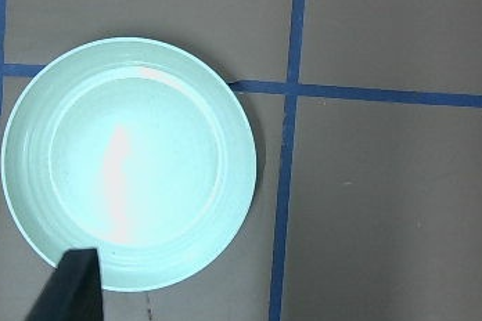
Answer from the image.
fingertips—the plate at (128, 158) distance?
About 37.9 cm
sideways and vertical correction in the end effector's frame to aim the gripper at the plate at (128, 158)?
Left: 11.6 cm, then down: 7.9 cm
